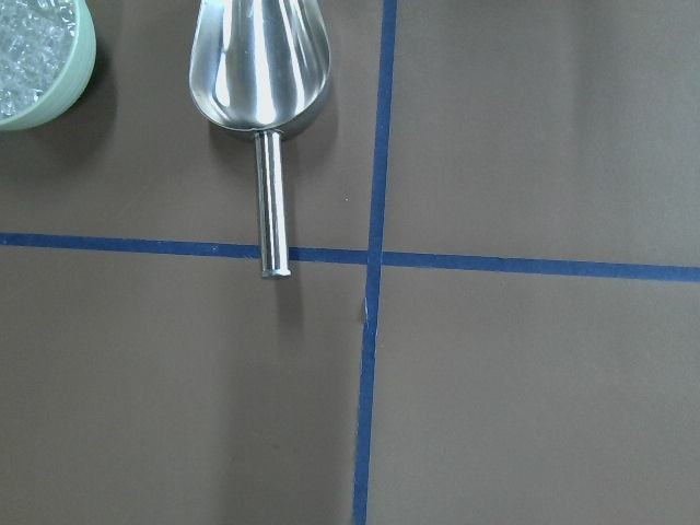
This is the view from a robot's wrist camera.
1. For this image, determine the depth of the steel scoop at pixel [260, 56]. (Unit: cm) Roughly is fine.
35
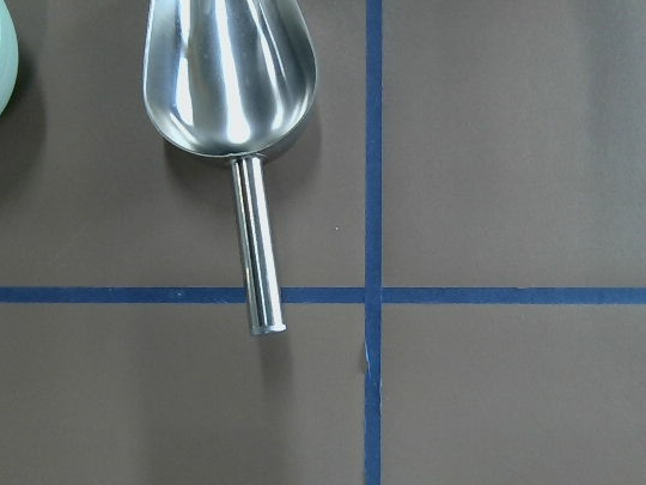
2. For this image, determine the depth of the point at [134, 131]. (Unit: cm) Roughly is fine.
35
